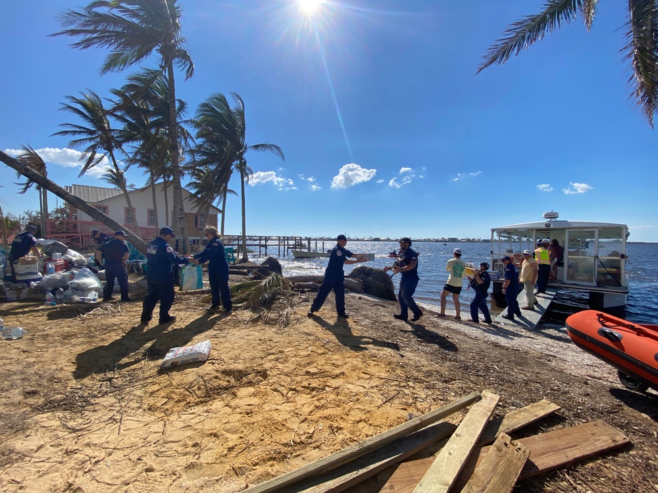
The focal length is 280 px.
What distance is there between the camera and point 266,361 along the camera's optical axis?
3436 mm

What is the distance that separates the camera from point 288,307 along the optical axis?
18.9 ft

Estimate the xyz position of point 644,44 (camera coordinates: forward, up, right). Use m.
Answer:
(5.10, 3.68, 5.73)

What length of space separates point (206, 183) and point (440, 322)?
651 inches

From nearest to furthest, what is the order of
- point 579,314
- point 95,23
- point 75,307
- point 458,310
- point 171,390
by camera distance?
point 171,390 < point 579,314 < point 75,307 < point 458,310 < point 95,23

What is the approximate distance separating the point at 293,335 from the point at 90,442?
264 centimetres

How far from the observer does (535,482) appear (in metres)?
1.80

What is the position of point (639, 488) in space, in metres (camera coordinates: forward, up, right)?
(1.79, -1.54, 1.98)

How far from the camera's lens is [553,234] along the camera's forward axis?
1068 centimetres

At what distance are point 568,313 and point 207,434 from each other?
41.3 ft

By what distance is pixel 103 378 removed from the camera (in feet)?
9.89

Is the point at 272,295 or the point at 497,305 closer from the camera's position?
the point at 272,295

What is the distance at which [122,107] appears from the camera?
30.9ft

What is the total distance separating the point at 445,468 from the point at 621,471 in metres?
1.30

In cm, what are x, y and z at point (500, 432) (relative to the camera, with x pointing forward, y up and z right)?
(214, -142, 131)

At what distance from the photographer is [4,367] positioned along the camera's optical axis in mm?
3141

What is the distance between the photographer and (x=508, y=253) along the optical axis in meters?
11.6

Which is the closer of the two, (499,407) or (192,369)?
(499,407)

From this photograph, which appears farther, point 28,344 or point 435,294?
point 435,294

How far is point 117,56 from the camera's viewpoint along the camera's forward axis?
1009 cm

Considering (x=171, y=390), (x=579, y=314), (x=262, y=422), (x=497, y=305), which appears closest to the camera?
(x=262, y=422)

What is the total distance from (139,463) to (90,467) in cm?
30

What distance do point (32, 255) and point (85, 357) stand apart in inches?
246
